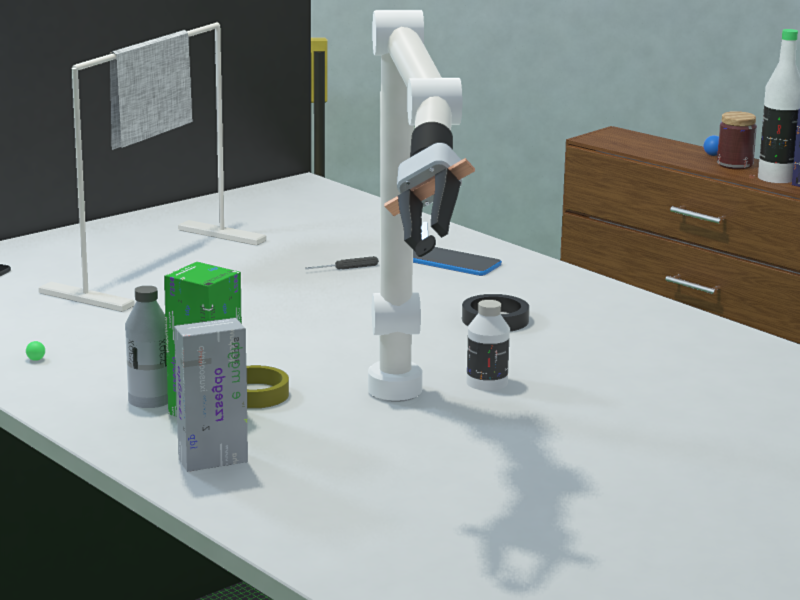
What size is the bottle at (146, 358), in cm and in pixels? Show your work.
Physical size ≈ 16.3 cm
Edges: (143, 285), (148, 407)
Size in the image = √((148 − 143)² + (407 − 285)²) = 122 px
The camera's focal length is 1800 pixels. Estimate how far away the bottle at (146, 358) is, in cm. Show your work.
Distance = focal length × physical size ÷ size in the image = 1800 × 16.3 ÷ 122 = 240.5 cm
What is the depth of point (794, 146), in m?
3.587
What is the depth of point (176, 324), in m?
2.295
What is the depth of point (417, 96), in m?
2.150
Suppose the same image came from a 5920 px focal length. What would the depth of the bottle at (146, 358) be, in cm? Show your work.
Distance = focal length × physical size ÷ size in the image = 5920 × 16.3 ÷ 122 = 791.0 cm
